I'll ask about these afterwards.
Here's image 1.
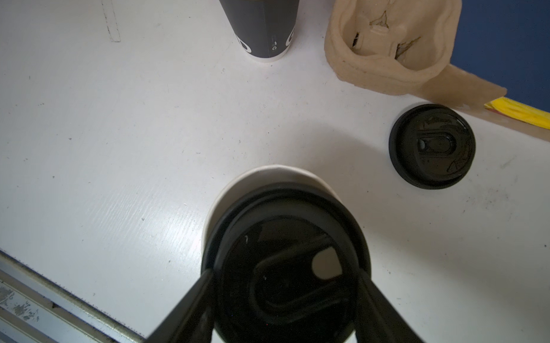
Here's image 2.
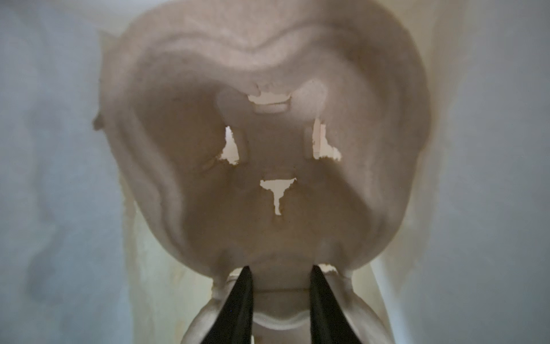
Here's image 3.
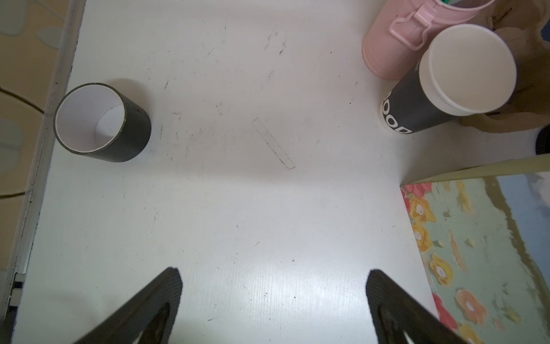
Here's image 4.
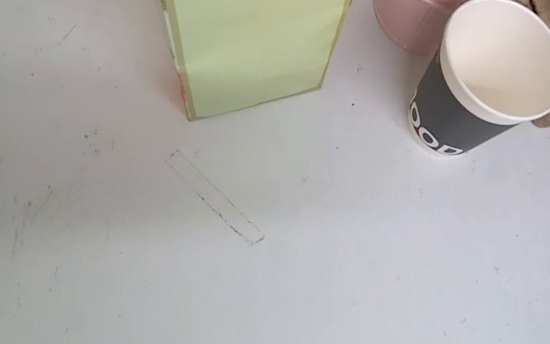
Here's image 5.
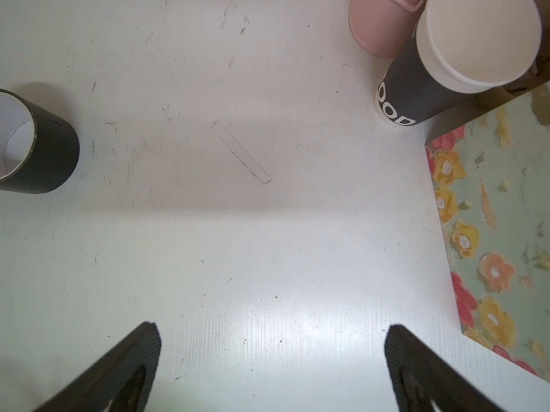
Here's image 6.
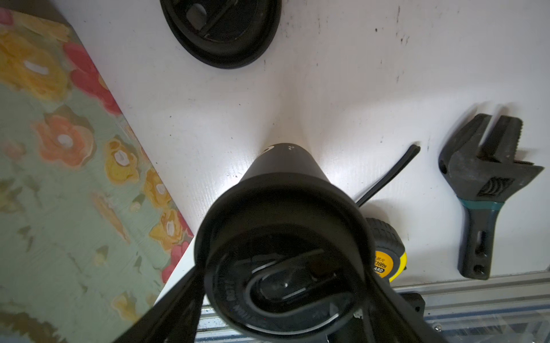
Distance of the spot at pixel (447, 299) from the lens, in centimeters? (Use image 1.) The distance between the camera and the spot at pixel (447, 299) comes out to 20.6 centimetres.
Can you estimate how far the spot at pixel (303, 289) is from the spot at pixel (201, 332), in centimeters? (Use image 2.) As the crow flies, the spot at pixel (201, 332) to the spot at pixel (303, 289) is 4.3 centimetres.
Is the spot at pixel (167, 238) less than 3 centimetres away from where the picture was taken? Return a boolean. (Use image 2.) False
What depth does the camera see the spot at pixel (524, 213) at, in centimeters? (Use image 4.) From where the picture was taken, the spot at pixel (524, 213) is about 36.9 centimetres away.
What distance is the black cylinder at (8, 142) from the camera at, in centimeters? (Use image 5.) The black cylinder at (8, 142) lies at roughly 25.5 centimetres from the camera.
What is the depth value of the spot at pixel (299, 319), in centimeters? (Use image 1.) The distance between the camera and the spot at pixel (299, 319) comes out to 9.1 centimetres.
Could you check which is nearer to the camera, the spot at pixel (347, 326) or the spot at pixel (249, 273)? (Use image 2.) Of the spot at pixel (347, 326) and the spot at pixel (249, 273), the shallower in depth is the spot at pixel (347, 326).
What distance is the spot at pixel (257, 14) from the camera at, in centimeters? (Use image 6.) Measured from the camera, the spot at pixel (257, 14) is 13.7 centimetres away.
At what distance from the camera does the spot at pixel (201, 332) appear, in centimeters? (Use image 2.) The distance between the lens and the spot at pixel (201, 332) is 7.5 centimetres.
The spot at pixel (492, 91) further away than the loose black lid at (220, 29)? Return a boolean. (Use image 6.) True
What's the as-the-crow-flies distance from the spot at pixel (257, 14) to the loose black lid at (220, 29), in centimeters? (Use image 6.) The Euclidean distance from the spot at pixel (257, 14) to the loose black lid at (220, 29) measures 2.9 centimetres.
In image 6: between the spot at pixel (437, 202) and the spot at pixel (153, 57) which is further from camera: Between the spot at pixel (437, 202) and the spot at pixel (153, 57), the more distant from the lens is the spot at pixel (437, 202).
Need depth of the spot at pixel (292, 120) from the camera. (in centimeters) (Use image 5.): The estimated depth of the spot at pixel (292, 120) from the camera is 27.5 centimetres.
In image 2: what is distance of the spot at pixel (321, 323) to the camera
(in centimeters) Measured from the camera, the spot at pixel (321, 323) is 6.6 centimetres away.
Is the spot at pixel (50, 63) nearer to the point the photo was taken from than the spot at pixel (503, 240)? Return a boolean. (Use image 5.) False
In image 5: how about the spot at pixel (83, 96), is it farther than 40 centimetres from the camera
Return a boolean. False
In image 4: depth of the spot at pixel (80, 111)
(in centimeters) The spot at pixel (80, 111) appears at a camera distance of 36.4 centimetres.
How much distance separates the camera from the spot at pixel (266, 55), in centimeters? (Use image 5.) The z-distance from the camera to the spot at pixel (266, 55) is 27.9 centimetres.
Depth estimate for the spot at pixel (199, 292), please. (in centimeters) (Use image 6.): The spot at pixel (199, 292) appears at a camera distance of 8.8 centimetres.
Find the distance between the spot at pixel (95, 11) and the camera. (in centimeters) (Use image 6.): Looking through the camera, the spot at pixel (95, 11) is about 15.0 centimetres away.
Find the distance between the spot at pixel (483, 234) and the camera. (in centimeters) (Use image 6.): The spot at pixel (483, 234) has a depth from the camera of 21.0 centimetres.
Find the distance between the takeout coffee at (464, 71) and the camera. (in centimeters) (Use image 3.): Seen from the camera, the takeout coffee at (464, 71) lies at a depth of 19.1 centimetres.
